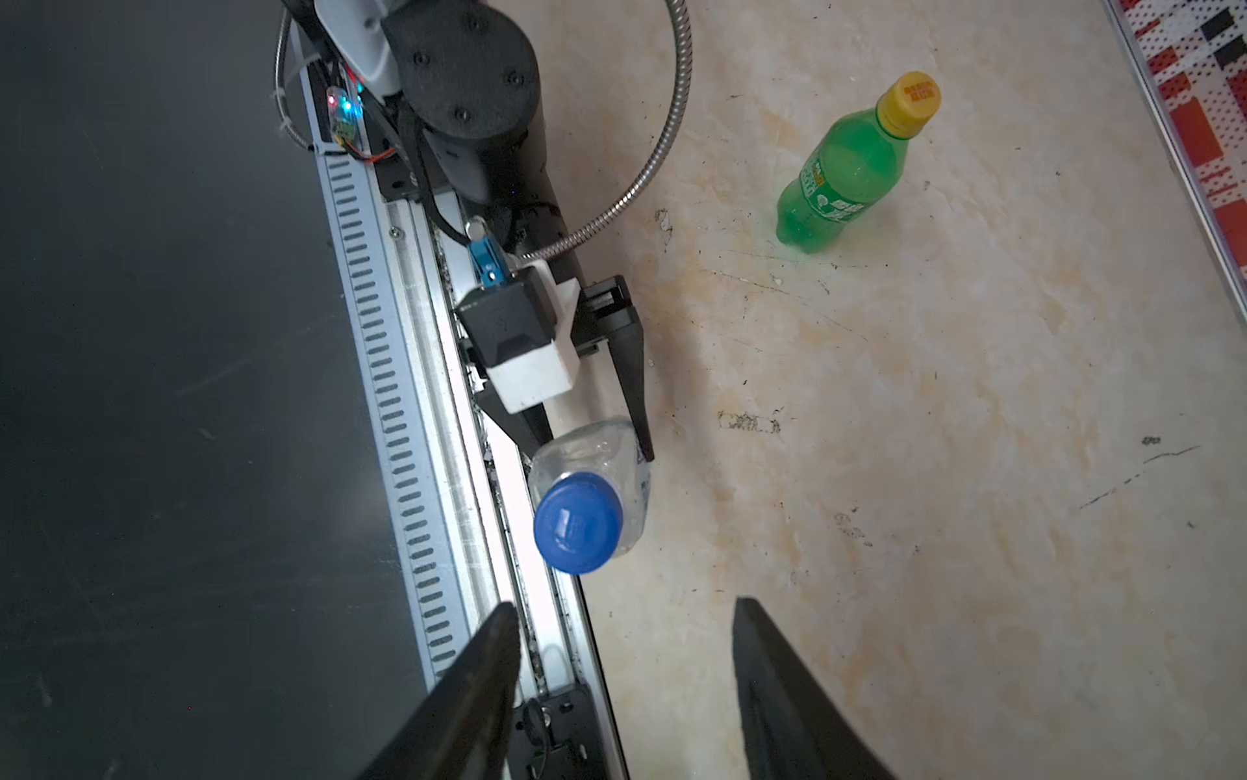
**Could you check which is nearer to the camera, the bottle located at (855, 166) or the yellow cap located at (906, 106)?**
the yellow cap

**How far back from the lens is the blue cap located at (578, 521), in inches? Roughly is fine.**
approximately 6 inches

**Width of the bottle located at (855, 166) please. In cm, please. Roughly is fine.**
approximately 6 centimeters

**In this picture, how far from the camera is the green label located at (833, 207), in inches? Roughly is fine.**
approximately 13 inches

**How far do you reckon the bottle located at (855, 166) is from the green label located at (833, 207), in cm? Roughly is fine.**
approximately 3 centimeters

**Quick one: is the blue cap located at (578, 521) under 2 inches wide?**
yes

